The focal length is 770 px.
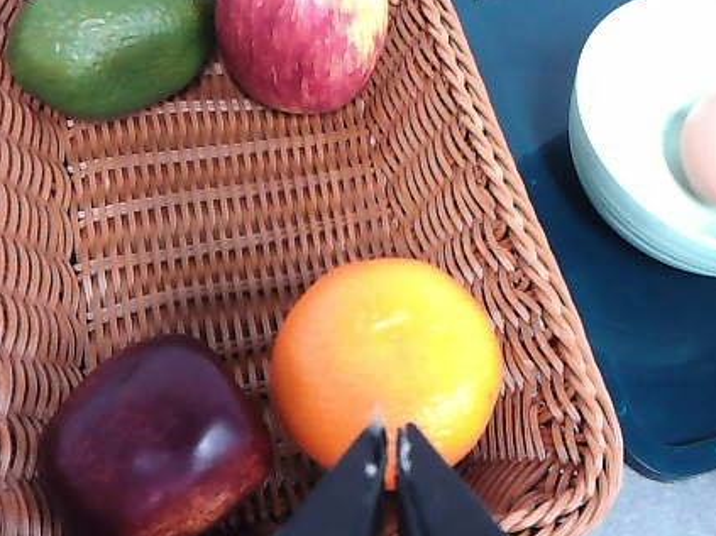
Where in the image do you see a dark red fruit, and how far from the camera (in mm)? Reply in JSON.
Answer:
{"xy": [156, 443], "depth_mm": 221}

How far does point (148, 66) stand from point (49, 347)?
0.12 meters

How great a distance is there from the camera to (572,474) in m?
0.24

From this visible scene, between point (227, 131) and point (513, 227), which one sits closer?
point (513, 227)

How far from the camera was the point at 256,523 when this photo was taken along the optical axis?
26.8 cm

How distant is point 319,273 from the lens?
0.32 metres

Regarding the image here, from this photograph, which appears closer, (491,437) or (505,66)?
(491,437)

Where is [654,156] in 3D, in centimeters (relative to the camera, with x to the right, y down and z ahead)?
(14.4, -5.4, 36.7)

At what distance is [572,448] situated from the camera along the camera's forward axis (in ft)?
0.81

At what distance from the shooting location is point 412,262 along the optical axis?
26.3cm

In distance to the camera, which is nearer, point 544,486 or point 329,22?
point 544,486

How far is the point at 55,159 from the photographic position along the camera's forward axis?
0.32 meters

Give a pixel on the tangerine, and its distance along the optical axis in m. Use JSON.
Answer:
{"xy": [388, 357], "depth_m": 0.238}

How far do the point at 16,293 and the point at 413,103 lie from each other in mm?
169

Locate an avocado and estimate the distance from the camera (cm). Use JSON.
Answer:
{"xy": [114, 32], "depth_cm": 29.5}

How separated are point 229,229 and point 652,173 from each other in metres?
0.20

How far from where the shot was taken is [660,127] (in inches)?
14.56

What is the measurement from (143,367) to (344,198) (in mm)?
131

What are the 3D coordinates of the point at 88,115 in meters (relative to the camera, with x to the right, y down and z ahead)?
(-0.108, -0.061, 0.315)

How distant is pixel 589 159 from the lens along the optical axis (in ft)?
1.02
